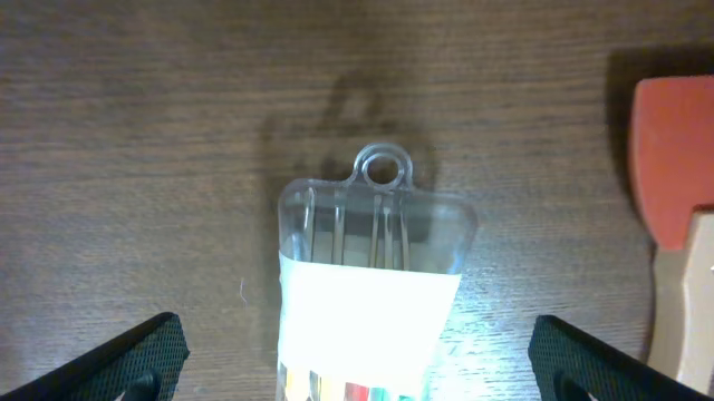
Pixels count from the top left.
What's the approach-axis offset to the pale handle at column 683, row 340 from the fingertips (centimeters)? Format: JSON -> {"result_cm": 5.2}
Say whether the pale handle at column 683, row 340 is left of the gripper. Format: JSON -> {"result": false}
